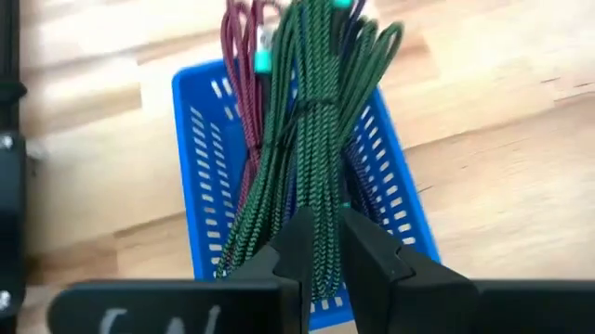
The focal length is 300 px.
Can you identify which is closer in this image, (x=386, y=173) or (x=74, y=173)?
(x=386, y=173)

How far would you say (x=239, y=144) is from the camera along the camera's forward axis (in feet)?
0.725

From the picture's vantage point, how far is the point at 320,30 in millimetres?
140

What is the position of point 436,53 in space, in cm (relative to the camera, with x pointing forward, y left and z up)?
(23.4, -10.7, 9.2)

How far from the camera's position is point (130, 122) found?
9.14 inches

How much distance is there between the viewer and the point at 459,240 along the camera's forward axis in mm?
198

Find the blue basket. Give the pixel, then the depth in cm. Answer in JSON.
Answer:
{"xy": [201, 186], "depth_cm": 16.6}

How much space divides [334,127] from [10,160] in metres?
0.228

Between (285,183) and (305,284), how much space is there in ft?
0.256

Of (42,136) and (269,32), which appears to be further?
(42,136)

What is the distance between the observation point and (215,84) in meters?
0.185

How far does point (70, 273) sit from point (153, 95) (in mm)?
141

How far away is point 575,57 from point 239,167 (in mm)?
267

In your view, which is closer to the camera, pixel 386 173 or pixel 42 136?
pixel 386 173

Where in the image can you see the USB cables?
[311, 139]

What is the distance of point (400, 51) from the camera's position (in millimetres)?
236

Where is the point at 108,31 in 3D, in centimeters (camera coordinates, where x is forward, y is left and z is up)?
(25.6, 16.4, 12.0)

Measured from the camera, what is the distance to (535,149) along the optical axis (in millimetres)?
211

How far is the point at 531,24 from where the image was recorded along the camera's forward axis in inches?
9.31
